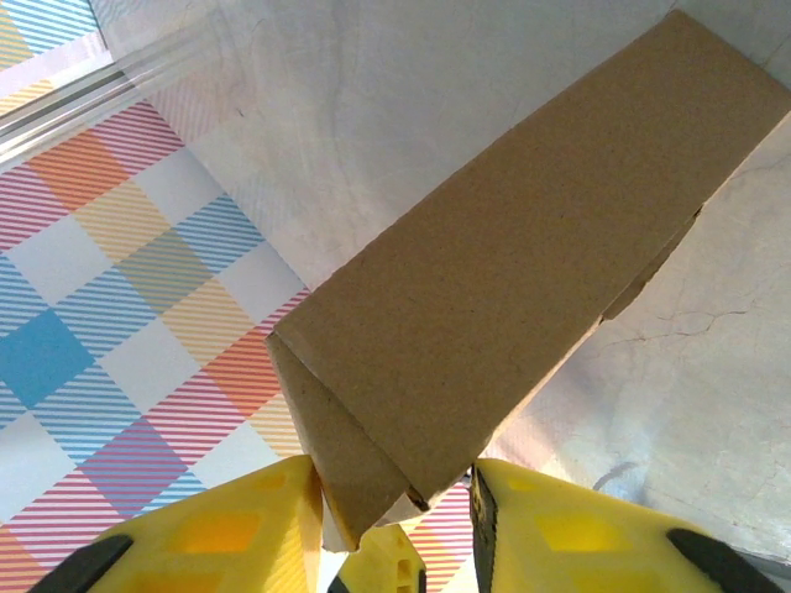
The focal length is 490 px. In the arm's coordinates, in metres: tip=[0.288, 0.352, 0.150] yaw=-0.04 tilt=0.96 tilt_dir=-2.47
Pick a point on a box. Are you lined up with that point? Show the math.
Box: pixel (433, 336)
Spot straight below the gripper: (397, 481)
Error right in the picture ≈ -0.012 m (measured parallel to the ground, though from here the point appears right of the landing spot)
Error up in the picture ≈ 0.017 m
Picture right, in the arm's axes = (cos(yaw), sin(yaw)) = (cos(-0.04), sin(-0.04)) = (0.999, -0.040)
Picture up, in the arm's axes = (-sin(yaw), cos(yaw)) = (0.040, 0.999)
Move = error right * picture right + error up * picture up = -0.012 * (0.999, -0.040) + 0.017 * (0.040, 0.999) = (-0.011, 0.017) m
Target = tip + move = (0.288, 0.352) + (-0.011, 0.017) = (0.277, 0.369) m
Distance to move = sqrt((-0.011)^2 + 0.017^2) = 0.02025 m
Lined up (within 0.02 m)? 0.02025 >= 0.02, so no
